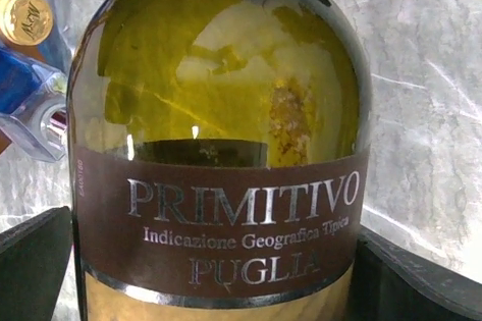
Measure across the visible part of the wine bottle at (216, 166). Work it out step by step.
Physical size: about 6.6 cm
Edge pixels: (70, 166), (366, 166)
Apparent size = 366 - 70 = 296 px
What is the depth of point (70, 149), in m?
0.101
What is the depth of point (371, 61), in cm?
25.6
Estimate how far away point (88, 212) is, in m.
0.096
